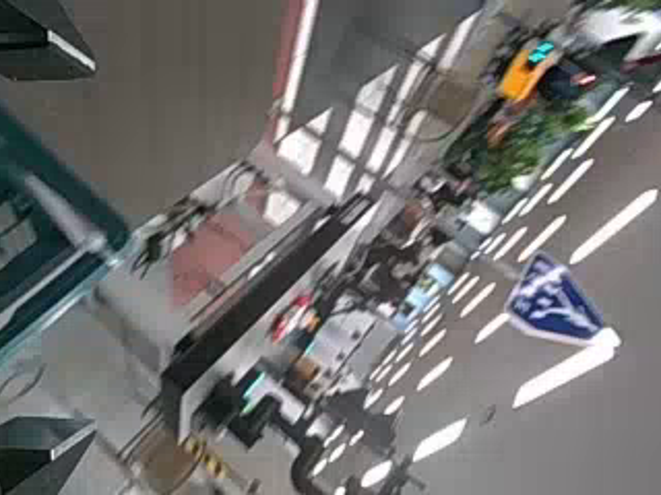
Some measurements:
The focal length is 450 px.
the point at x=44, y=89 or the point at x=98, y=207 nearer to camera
the point at x=98, y=207
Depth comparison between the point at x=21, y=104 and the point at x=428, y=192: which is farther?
the point at x=428, y=192
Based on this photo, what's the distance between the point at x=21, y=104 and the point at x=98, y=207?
0.174 m
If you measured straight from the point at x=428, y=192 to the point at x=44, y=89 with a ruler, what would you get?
7.147 m
